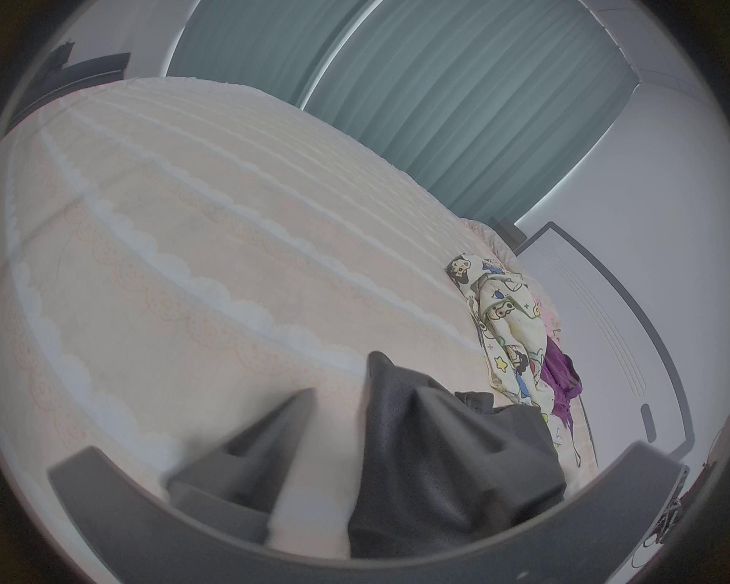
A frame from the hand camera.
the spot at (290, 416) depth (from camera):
2.8 inches
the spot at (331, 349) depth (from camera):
4.4 inches
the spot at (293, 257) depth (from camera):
5.5 inches
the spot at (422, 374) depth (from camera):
5.1 inches
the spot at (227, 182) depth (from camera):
5.8 inches
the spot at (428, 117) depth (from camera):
37.3 inches
